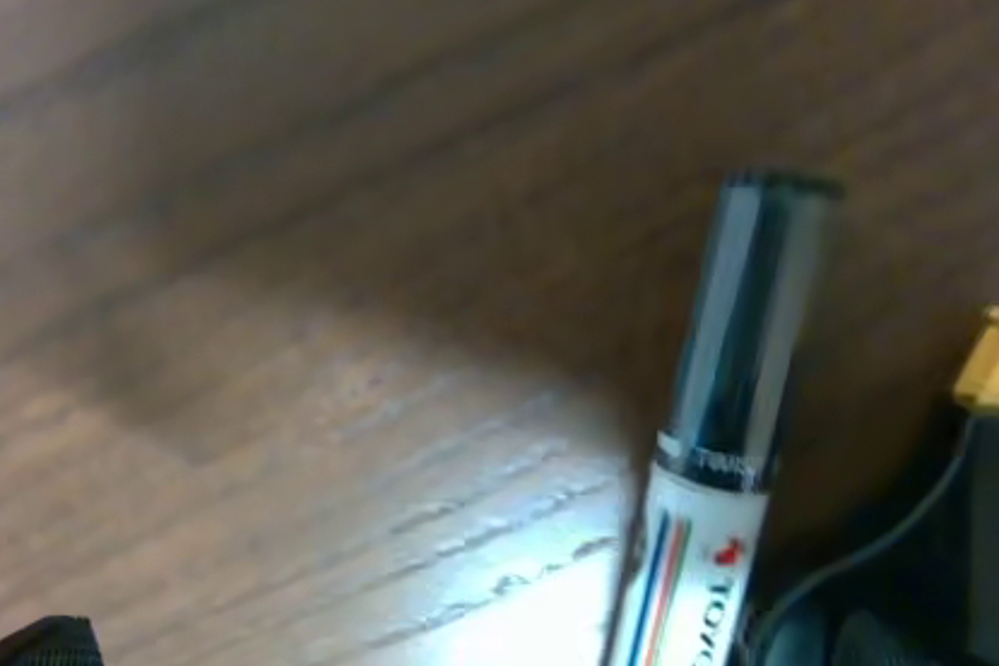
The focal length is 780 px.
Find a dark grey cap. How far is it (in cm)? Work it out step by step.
Pixel: (718, 438)
Edges: (695, 315), (795, 339)
Size in the image = √((795 − 695)² + (339 − 315)²) = 103 px
Physical size ≈ 1.2 cm
Depth = focal length × physical size / size in the image = 780 × 1.2 / 103 = 9.1 cm
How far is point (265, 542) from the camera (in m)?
0.125
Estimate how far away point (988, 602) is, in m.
0.089
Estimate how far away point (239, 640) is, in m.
0.131
